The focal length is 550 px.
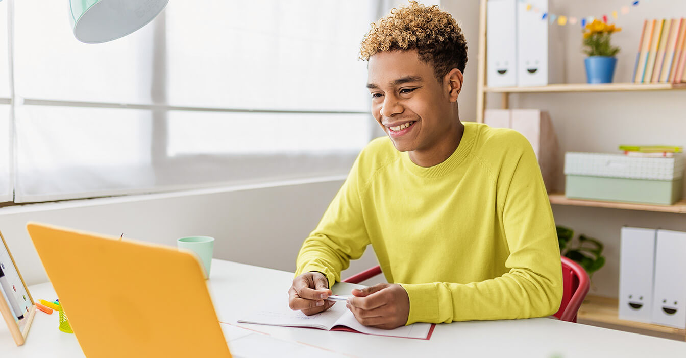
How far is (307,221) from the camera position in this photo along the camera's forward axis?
6.98ft

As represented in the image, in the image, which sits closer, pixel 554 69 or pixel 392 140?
pixel 392 140

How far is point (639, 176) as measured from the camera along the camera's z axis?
7.46 ft

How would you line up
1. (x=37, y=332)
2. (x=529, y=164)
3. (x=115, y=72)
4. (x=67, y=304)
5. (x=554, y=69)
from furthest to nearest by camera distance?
(x=554, y=69), (x=115, y=72), (x=529, y=164), (x=37, y=332), (x=67, y=304)

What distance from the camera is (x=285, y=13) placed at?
2.13 m

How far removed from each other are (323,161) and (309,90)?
30 centimetres

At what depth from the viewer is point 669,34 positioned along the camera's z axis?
2258 mm

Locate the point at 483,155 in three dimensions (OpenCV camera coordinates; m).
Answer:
(0.33, -0.06, 1.32)

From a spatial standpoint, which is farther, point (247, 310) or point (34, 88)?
point (34, 88)

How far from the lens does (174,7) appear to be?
1.74 m

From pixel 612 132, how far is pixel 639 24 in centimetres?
49

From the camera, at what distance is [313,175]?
7.55 ft

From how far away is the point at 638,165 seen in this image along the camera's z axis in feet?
7.45

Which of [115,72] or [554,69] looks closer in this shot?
[115,72]

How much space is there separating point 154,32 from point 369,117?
1.21 metres

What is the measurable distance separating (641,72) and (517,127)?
54cm

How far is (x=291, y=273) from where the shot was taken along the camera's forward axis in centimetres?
140

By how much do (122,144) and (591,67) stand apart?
1.94m

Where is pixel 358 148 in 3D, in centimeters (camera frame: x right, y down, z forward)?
(7, -14, 258)

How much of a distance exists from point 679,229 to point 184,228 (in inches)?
85.1

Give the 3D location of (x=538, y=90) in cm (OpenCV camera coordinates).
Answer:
(89, -40, 251)

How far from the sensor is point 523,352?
90 centimetres

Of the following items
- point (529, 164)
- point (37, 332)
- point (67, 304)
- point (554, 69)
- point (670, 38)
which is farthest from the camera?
point (554, 69)
